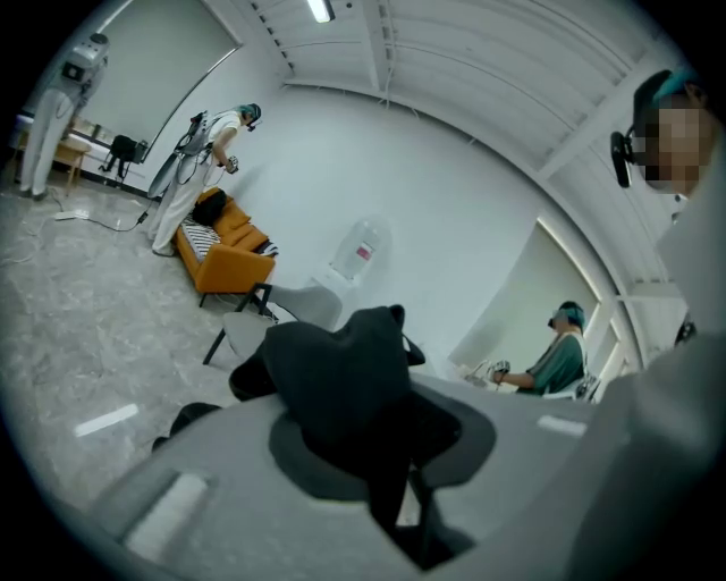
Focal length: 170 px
Prompt: Distance, the surface at <303, 211> to the surface at <276, 293>?
(1) 0.7 feet
(2) 3.2 feet
(3) 1.5 feet
(4) 0.3 feet
Response: 2

Prompt: Camera distance of the surface at <470, 204>?
(1) 4.4 feet
(2) 6.4 feet
(3) 3.0 feet
(4) 2.1 feet
Response: 1

Prompt: Depth reading at the surface at <466, 362>?
(1) 4.4 feet
(2) 8.9 feet
Response: 1

Prompt: How far into the scene is the surface at <351, 196>, counting from the camera?
(1) 4.8 feet
(2) 2.3 feet
(3) 10.2 feet
(4) 1.1 feet
Response: 1

Prompt: Let me check the distance from the surface at <351, 196> to the surface at <309, 165>.
(1) 3.8 feet
(2) 2.2 feet
(3) 11.8 feet
(4) 6.7 feet
Response: 2

Prompt: Estimate the real-world distance between the surface at <380, 218> and the surface at <466, 362>.
(1) 4.8 feet
(2) 2.3 feet
Response: 1

Prompt: Please determine whether the surface at <380, 218> is closer to the camera than the surface at <276, 293>.
(1) Yes
(2) No
Response: 2

